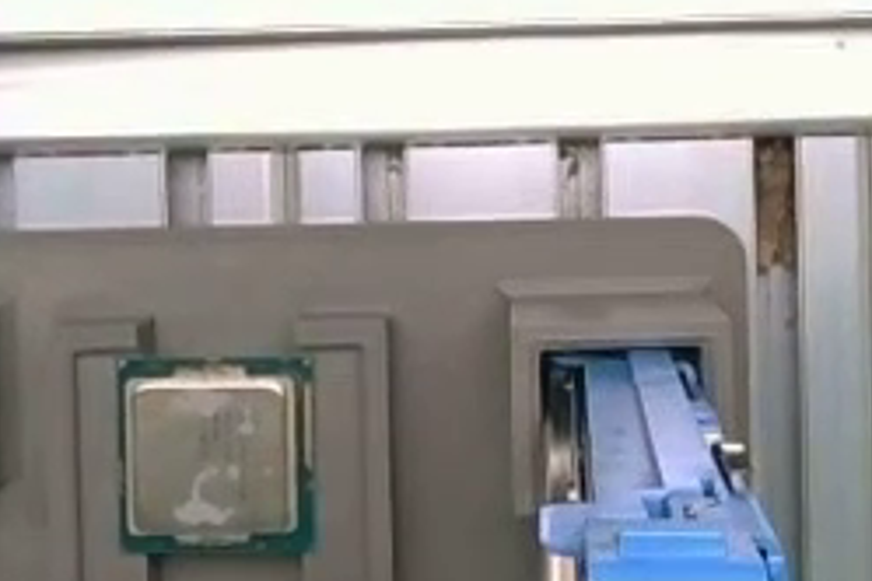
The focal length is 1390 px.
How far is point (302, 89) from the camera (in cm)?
28.2
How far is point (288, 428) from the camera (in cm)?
26.2
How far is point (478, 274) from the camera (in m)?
0.275
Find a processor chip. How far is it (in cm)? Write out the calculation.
Pixel: (211, 425)
Endpoints: (215, 362), (215, 547)
Span in pixels = 547 − 362 = 185 px
True span ≈ 3.6 cm
Distance = focal length × true span / span in pixels = 1390 × 3.6 / 185 = 27.0 cm
